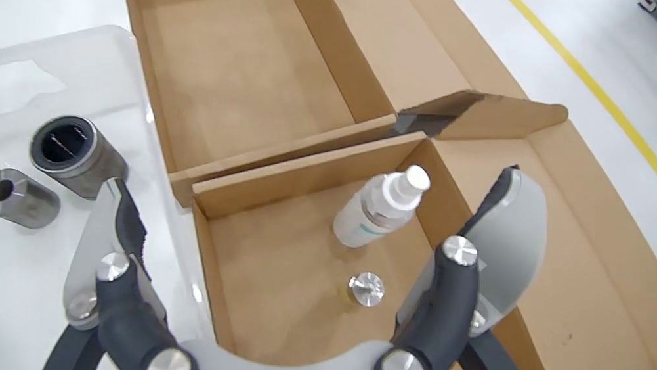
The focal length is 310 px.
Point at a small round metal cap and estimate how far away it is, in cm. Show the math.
Position in the image: (366, 285)
Endpoints: (346, 290), (384, 290)
Apparent span = 384 − 346 = 38 px
Physical span ≈ 3.1 cm
Distance = focal length × physical span ÷ apparent span = 310 × 3.1 ÷ 38 = 25.3 cm
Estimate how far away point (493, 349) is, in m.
0.081
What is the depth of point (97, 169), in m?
0.258
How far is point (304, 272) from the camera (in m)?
0.288
